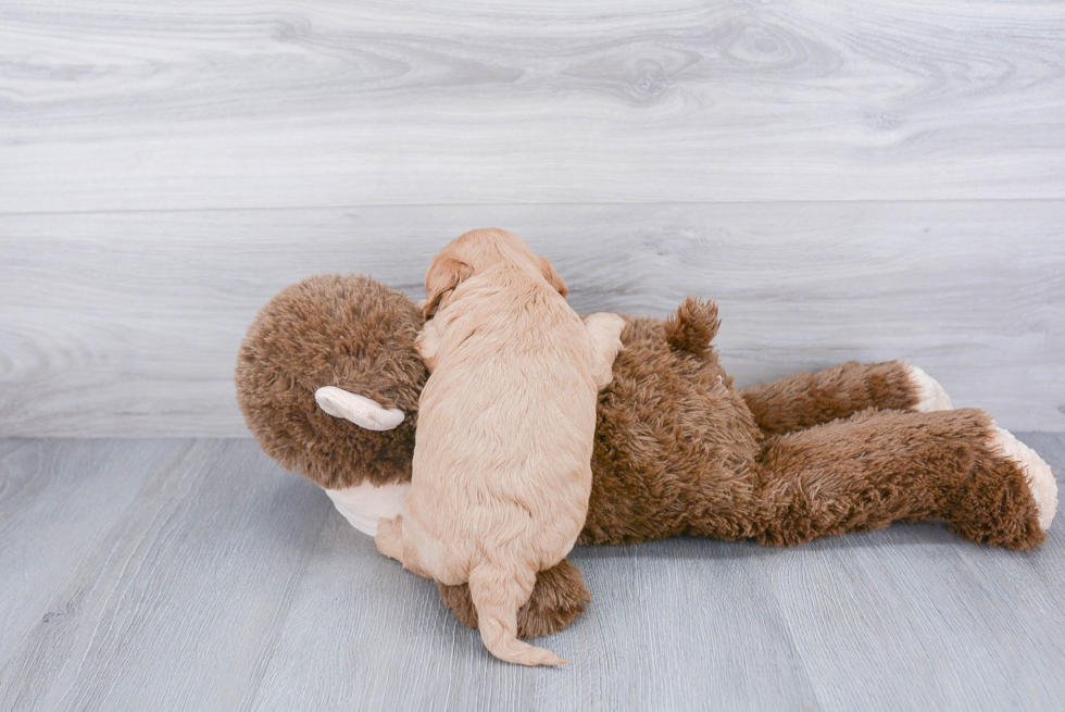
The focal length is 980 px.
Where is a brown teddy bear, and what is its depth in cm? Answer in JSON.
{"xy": [647, 438], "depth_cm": 69.6}
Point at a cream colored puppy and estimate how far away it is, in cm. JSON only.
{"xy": [500, 428], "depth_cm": 61.9}
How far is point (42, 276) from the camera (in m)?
0.848
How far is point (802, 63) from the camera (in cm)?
75.9
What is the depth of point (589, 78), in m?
0.764
